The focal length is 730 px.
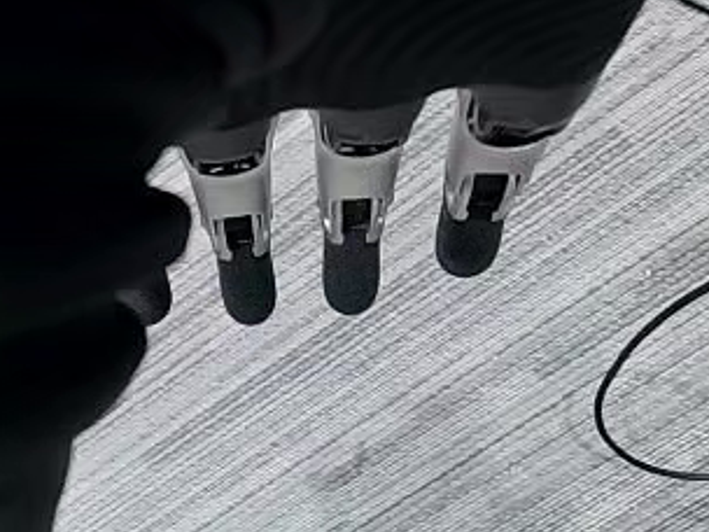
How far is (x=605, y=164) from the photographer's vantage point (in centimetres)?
64.2

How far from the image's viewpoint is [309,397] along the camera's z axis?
62.1cm

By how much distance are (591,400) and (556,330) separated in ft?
0.196

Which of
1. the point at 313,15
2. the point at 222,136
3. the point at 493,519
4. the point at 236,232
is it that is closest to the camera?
the point at 313,15

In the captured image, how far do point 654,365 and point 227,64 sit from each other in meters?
0.573

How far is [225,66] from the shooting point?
2.80 inches

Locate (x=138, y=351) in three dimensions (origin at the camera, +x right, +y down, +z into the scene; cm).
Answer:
(-2.2, 0.8, 7.1)

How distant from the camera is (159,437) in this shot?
2.076 ft

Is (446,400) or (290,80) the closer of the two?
(290,80)

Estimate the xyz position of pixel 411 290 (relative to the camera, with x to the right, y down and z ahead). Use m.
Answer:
(0.047, 0.022, 0.632)

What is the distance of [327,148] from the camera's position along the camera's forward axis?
0.537 ft

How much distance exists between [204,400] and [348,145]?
0.515 meters

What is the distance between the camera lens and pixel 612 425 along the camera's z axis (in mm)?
578

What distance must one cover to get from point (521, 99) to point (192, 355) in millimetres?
545

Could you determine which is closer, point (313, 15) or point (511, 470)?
point (313, 15)

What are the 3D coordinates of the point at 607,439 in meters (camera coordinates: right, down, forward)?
(0.189, 0.133, 0.577)

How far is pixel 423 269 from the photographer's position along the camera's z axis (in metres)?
0.637

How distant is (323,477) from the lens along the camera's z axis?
0.601 metres

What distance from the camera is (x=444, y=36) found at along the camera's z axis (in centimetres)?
9.8

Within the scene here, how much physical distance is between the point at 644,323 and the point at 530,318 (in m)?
0.081

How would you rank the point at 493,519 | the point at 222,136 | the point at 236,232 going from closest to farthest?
the point at 222,136, the point at 236,232, the point at 493,519

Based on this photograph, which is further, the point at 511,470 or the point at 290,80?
the point at 511,470
